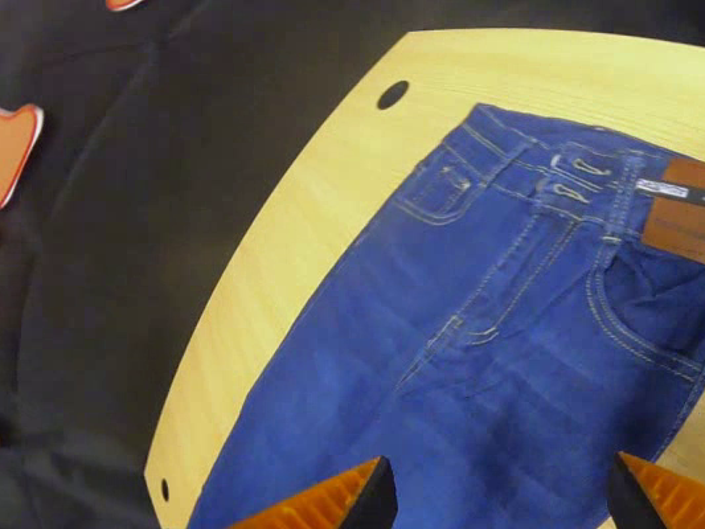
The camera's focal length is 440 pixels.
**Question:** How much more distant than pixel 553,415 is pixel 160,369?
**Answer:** Pixel 160,369 is more remote from the camera than pixel 553,415 by 50.2 centimetres.

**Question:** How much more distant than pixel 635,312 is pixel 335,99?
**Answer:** Pixel 335,99 is more remote from the camera than pixel 635,312 by 42.2 centimetres.

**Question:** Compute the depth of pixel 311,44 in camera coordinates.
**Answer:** The distance between the lens and pixel 311,44 is 50.8 centimetres.

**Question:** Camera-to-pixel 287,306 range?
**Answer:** Judging by eye, pixel 287,306 is 46.2 centimetres from the camera.

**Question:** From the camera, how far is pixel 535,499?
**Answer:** The range from the camera to pixel 535,499 is 17.5 centimetres.

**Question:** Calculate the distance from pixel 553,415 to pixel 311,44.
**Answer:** The segment joining pixel 553,415 and pixel 311,44 has a length of 56.4 centimetres.

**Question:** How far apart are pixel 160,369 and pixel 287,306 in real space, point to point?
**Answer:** Taking depth into account, pixel 160,369 and pixel 287,306 are 39.7 centimetres apart.

